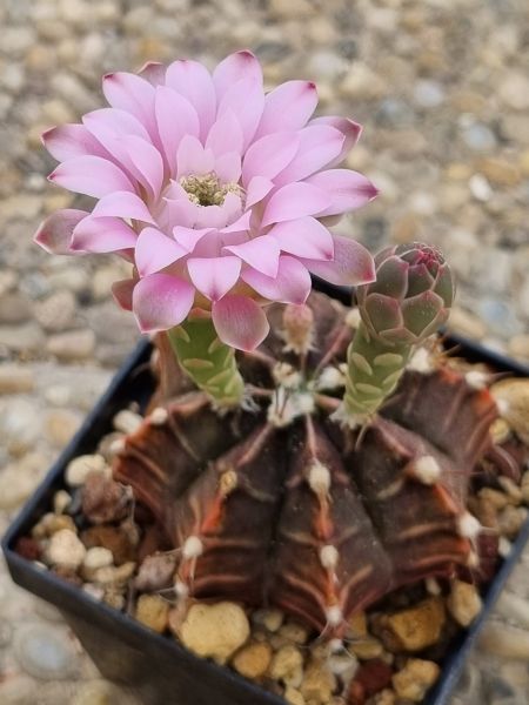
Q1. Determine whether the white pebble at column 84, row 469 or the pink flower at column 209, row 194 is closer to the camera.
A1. the pink flower

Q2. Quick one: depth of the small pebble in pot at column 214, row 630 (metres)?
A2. 0.253 metres

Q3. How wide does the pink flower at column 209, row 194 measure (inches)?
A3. 1.6 inches

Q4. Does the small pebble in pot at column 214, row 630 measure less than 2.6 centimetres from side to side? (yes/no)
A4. yes

